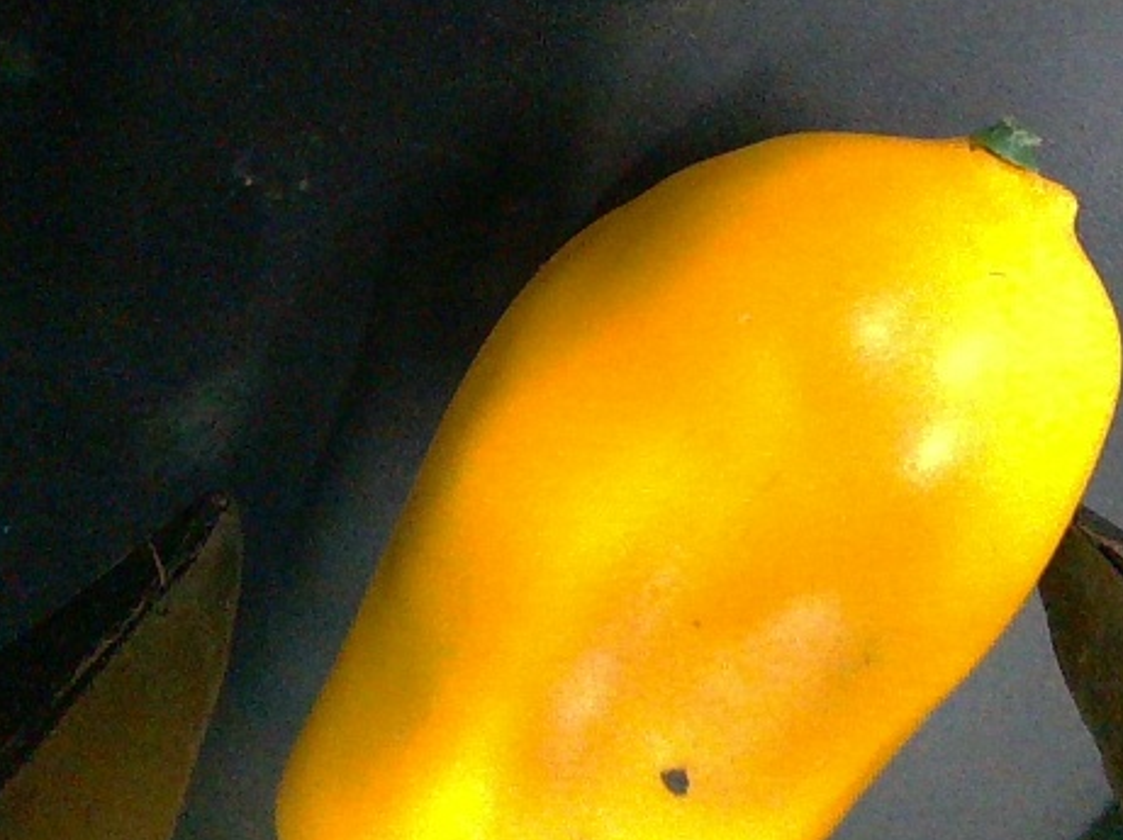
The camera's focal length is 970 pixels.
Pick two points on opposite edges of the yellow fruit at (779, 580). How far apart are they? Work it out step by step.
Real size ≈ 5.6 cm
Edge pixels: (452, 407), (960, 676)
Size in pixels = √((960 − 452)² + (676 − 407)²) = 575 px
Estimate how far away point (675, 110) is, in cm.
12.4
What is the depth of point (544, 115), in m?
0.125
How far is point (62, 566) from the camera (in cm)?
14.9
